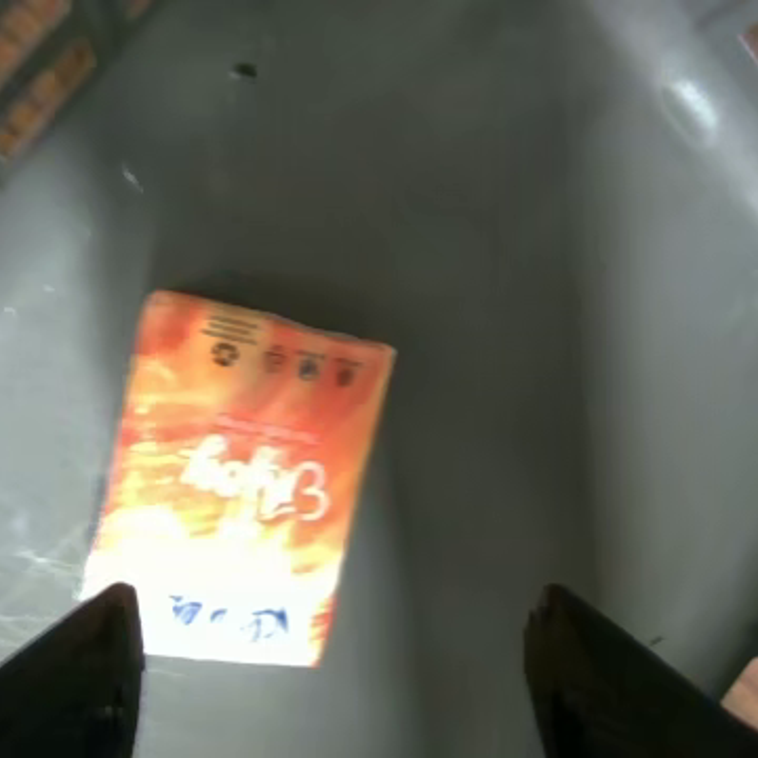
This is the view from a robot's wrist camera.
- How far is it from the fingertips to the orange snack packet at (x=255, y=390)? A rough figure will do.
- Roughly 6 cm.
